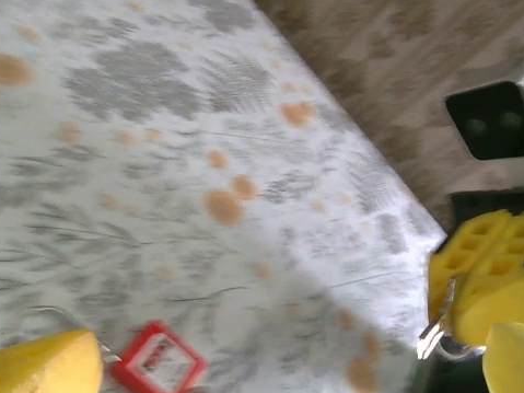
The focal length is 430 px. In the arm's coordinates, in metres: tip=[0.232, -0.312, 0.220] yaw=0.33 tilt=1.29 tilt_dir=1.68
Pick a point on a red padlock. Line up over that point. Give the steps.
Red padlock: pixel (159, 367)
Going straight down, the gripper lands: below the image
Offset right in the image ≈ 0.036 m
Offset up in the image ≈ 0.063 m
Image right, in the arm's axes = (cos(yaw), sin(yaw)) = (cos(0.33), sin(0.33)) = (0.946, 0.324)
Image up, in the arm's axes = (-sin(yaw), cos(yaw)) = (-0.324, 0.946)
Move = offset right × image right + offset up × image up = 0.036 × (0.946, 0.324) + 0.063 × (-0.324, 0.946) = (0.014, 0.071) m
Goal = tip + move = (0.232, -0.312) + (0.014, 0.071) = (0.246, -0.241) m
Length of the move = √(0.014² + 0.071²) = 0.072 m
Lined up to begin with (within 0.02 m)? 0.072 ≥ 0.02, so no
